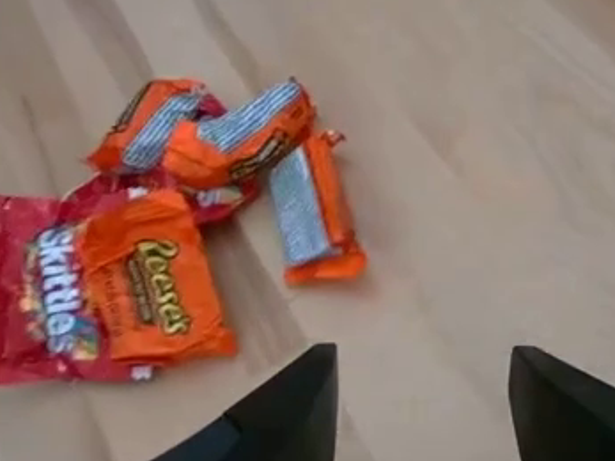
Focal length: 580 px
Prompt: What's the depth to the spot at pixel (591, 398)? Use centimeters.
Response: 7.5 centimeters

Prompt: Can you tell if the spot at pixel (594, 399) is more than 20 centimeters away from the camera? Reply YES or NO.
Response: NO

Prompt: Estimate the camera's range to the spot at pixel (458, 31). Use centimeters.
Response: 28.1 centimeters

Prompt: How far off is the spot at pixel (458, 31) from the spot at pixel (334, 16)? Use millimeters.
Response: 65 millimeters

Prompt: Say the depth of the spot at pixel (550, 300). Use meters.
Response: 0.220 meters

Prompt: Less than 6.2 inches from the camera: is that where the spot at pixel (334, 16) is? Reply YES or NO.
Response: NO

